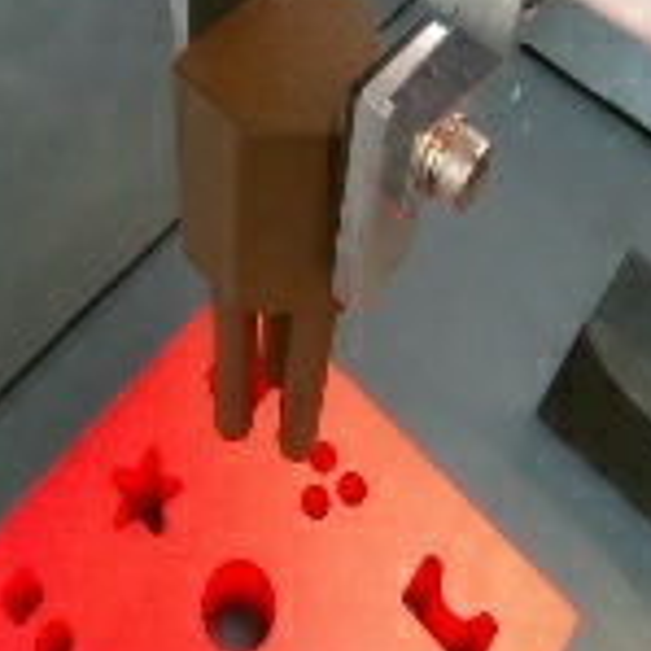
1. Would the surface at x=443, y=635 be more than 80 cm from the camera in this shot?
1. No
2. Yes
1
